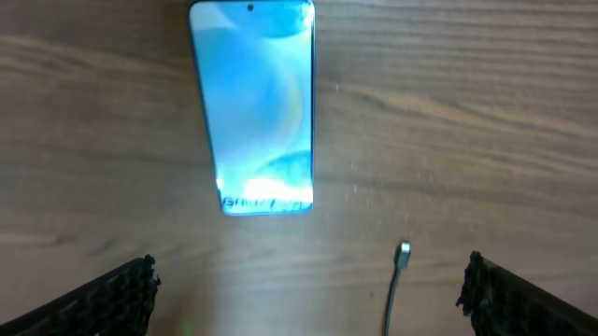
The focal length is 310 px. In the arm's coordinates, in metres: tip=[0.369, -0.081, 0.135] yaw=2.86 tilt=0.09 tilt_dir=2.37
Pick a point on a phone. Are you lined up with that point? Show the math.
Phone: pixel (253, 104)
Going straight down, the gripper lands at: (283, 125)
Gap right in the picture ≈ -0.019 m
Gap up in the picture ≈ 0.015 m
Picture right, in the arm's axes = (cos(yaw), sin(yaw)) = (cos(2.86), sin(2.86)) = (-0.961, 0.278)
Picture up, in the arm's axes = (-sin(yaw), cos(yaw)) = (-0.278, -0.961)
Move = gap right × picture right + gap up × picture up = -0.019 × (-0.961, 0.278) + 0.015 × (-0.278, -0.961) = (0.014, -0.020) m
New position = tip + move = (0.369, -0.081) + (0.014, -0.020) = (0.383, -0.101) m
Length of the move = √(0.014² + (-0.020)²) = 0.024 m
Lined up (within 0.02 m)? 0.024 ≥ 0.02, so no
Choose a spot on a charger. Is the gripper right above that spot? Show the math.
Charger: pixel (394, 284)
Going straight down, the gripper lands at: (283, 125)
Gap right in the picture ≈ 0.114 m
Gap up in the picture ≈ -0.182 m
Picture right, in the arm's axes = (cos(yaw), sin(yaw)) = (cos(2.86), sin(2.86)) = (-0.961, 0.278)
Picture up, in the arm's axes = (-sin(yaw), cos(yaw)) = (-0.278, -0.961)
Move = gap right × picture right + gap up × picture up = 0.114 × (-0.961, 0.278) + (-0.182) × (-0.278, -0.961) = (-0.059, 0.207) m
New position = tip + move = (0.369, -0.081) + (-0.059, 0.207) = (0.310, 0.126) m
Length of the move = √((-0.059)² + 0.207²) = 0.215 m
Lined up (within 0.02 m)? 0.215 ≥ 0.02, so no
